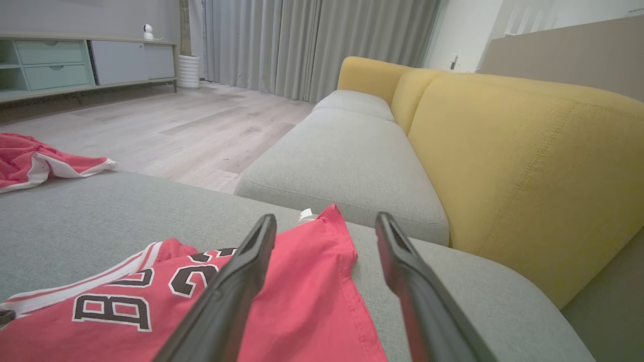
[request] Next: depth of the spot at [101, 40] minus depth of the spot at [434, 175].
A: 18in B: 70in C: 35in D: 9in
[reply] C
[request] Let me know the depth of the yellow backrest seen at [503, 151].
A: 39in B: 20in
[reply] B
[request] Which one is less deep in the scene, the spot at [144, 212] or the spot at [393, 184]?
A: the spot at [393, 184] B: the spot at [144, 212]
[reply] B
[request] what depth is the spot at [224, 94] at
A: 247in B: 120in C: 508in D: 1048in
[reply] B
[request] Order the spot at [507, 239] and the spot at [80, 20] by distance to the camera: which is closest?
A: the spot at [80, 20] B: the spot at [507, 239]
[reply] B
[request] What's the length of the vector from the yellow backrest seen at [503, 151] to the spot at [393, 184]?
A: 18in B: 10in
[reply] B
